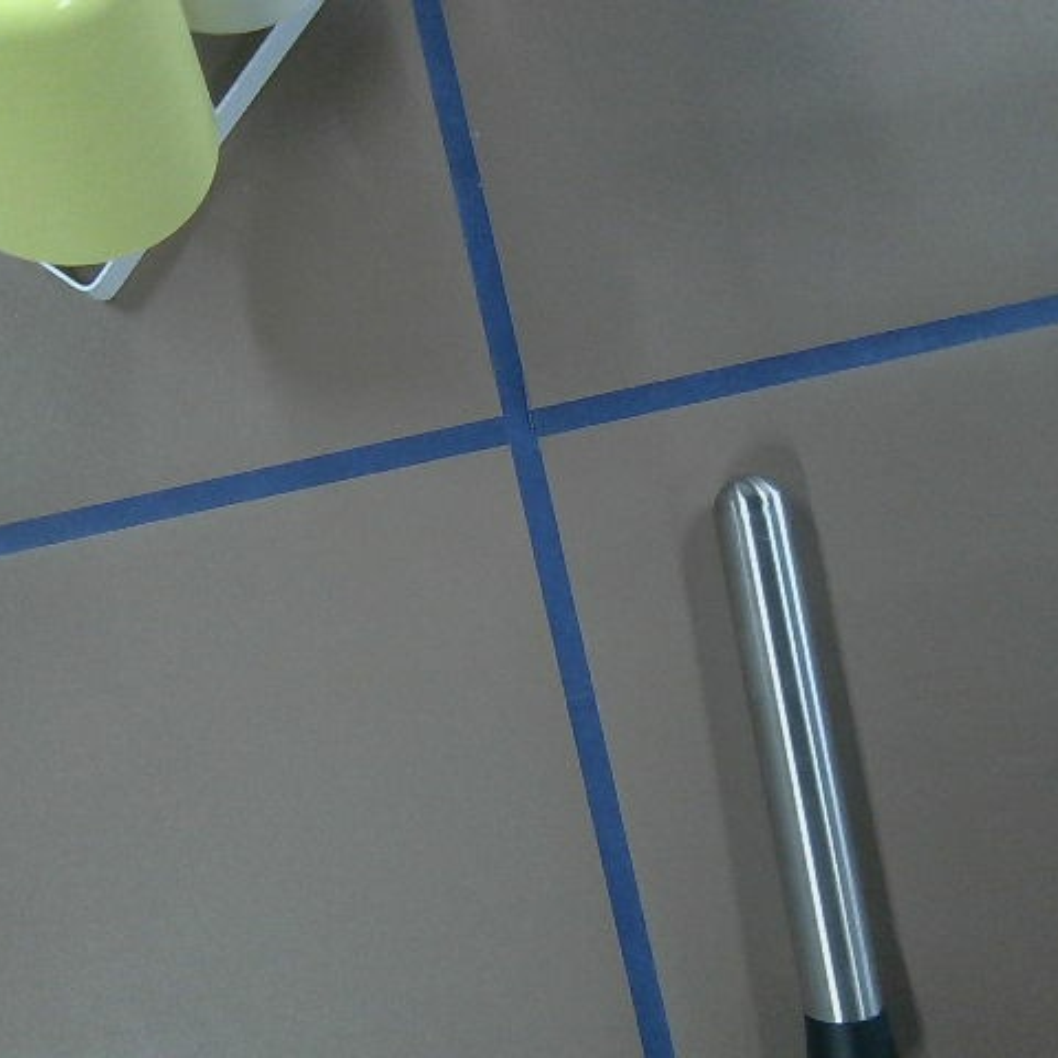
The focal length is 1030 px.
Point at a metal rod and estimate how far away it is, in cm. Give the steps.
Pixel: (810, 832)
Edge pixels: (763, 776), (834, 762)
Size in pixels = √((834 − 763)² + (776 − 762)²) = 72 px
Real size ≈ 2.3 cm
Depth = focal length × real size / size in pixels = 1030 × 2.3 / 72 = 32.9 cm
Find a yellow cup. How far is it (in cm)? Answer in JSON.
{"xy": [56, 120], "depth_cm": 22.4}
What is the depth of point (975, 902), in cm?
34.5
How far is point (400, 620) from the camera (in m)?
0.35
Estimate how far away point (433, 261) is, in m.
0.35
